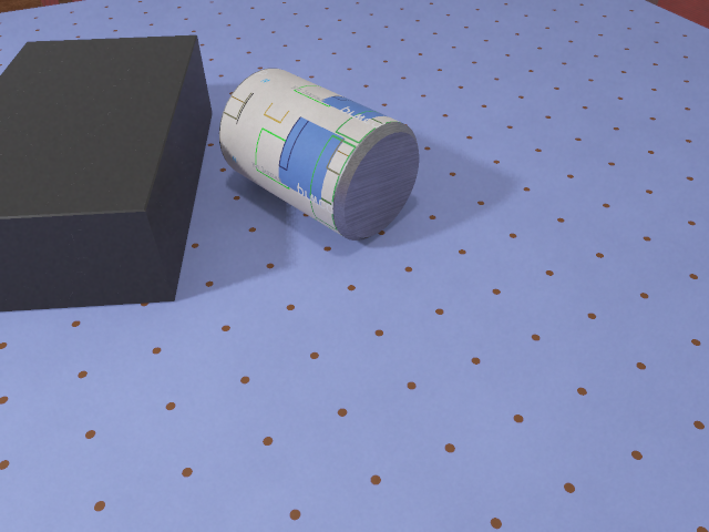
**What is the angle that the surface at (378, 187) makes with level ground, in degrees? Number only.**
90

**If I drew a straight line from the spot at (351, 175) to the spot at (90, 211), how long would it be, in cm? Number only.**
13.1

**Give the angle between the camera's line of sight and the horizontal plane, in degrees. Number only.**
43

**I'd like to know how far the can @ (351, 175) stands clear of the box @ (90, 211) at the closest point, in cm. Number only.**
2.2

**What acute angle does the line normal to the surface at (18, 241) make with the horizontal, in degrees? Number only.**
0

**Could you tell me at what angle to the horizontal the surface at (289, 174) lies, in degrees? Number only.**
77

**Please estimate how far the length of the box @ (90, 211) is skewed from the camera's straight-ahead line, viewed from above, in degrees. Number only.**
4

